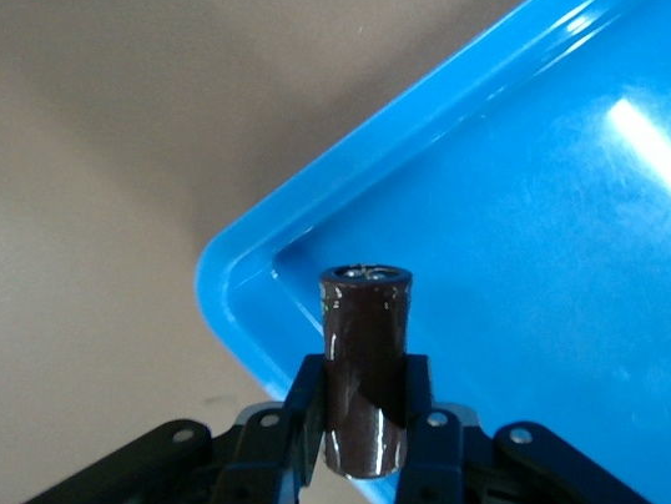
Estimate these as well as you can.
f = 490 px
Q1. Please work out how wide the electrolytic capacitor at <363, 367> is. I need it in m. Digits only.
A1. 0.025

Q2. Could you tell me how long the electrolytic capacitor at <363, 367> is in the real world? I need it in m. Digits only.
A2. 0.063

